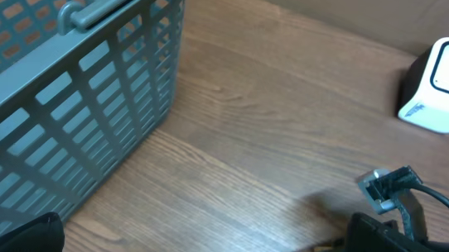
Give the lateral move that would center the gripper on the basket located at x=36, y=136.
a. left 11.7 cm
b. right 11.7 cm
a

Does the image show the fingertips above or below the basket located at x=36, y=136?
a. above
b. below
b

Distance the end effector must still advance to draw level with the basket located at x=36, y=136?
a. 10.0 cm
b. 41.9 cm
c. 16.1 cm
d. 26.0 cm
a

